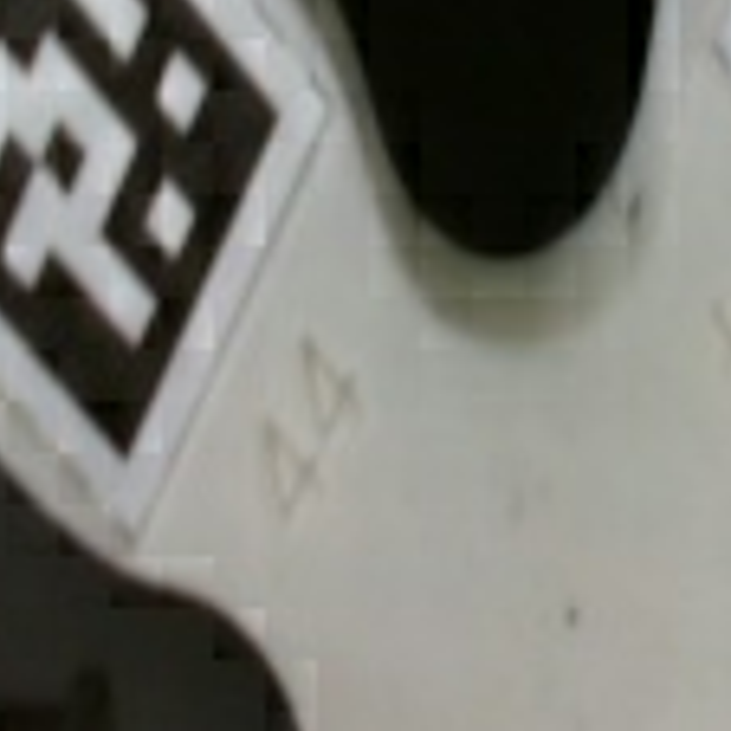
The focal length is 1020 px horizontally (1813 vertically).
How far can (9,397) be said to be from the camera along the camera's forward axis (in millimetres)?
80

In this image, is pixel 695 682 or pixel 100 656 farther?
pixel 100 656

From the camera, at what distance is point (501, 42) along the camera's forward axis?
113 mm

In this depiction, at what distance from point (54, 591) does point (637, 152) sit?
7.9cm

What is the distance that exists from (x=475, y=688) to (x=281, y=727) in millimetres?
52

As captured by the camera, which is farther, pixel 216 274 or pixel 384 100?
pixel 384 100

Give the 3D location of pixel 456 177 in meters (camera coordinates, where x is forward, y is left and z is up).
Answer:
(0.116, -0.010, 0.012)

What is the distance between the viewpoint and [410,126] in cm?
11.5

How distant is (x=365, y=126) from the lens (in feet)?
0.26

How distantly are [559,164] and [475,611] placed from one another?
43 millimetres

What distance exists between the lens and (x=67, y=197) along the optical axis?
3.03 inches

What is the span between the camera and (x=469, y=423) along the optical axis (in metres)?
0.08

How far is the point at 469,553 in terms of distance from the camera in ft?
0.27

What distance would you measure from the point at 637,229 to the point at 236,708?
2.81 inches

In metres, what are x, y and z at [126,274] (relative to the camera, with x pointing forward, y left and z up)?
(0.078, 0.018, 0.004)

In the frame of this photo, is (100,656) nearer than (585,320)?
No

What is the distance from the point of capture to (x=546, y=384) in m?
0.08

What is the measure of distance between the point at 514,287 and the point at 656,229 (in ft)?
0.04

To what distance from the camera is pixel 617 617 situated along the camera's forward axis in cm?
8.1

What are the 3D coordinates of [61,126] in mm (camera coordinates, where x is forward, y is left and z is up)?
(76, 22, 10)
